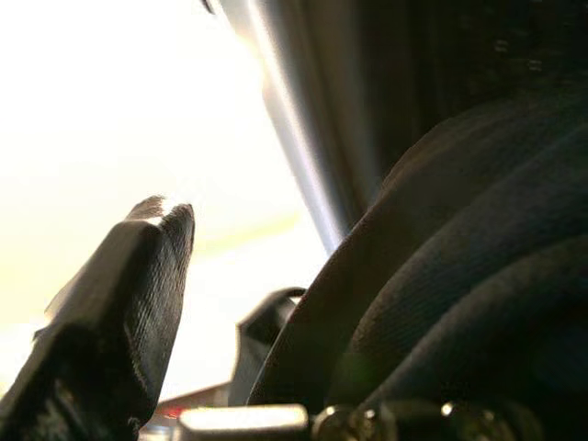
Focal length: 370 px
* **estimated 3D distance, the spot at pixel column 184, row 247 to the dark cloth @ column 458, row 256 (centimetres):** 5.7
* **the dark cloth @ column 458, row 256 observed depth (centimetres):** 6.6
* **measured distance the spot at pixel column 396, row 306 to the spot at pixel column 419, row 332 (centimetres):** 0.6
